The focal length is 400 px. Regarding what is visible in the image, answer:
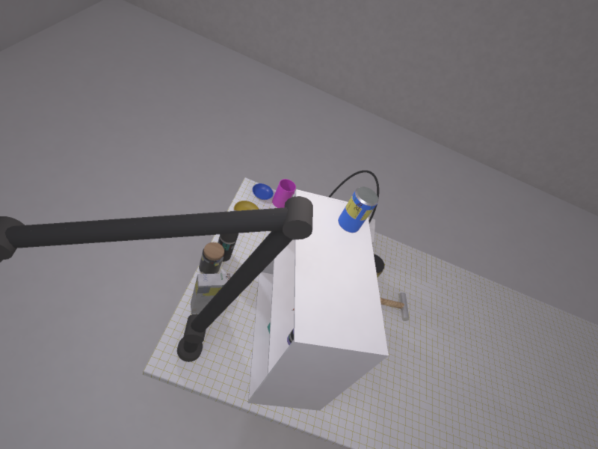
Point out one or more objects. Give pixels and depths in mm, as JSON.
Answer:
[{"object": "jar", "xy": [211, 258], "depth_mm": 1281}, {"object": "mug", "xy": [282, 194], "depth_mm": 1609}, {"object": "box", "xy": [206, 289], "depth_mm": 1157}, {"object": "bowl", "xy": [262, 191], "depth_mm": 1697}]

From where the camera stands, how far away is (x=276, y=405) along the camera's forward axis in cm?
116.3

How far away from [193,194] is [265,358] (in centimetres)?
174.2

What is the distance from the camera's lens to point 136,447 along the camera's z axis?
5.685 feet

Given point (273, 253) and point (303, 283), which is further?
point (303, 283)

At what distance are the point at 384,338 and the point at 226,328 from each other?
560mm

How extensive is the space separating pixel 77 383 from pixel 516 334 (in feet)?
6.395

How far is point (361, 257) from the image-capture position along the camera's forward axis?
104.5 centimetres

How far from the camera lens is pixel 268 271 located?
1.429m

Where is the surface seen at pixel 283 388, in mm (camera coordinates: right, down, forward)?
(-41, 434, 1050)

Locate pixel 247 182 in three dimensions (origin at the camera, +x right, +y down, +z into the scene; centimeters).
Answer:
(-22.1, -18.2, 171.0)

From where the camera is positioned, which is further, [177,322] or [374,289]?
[177,322]

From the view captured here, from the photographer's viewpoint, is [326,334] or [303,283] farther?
[303,283]

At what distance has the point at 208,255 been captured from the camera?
128.0 cm

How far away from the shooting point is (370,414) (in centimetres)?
123.8

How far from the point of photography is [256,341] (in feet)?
4.138

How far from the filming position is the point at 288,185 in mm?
1664

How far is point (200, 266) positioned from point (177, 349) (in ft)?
0.953
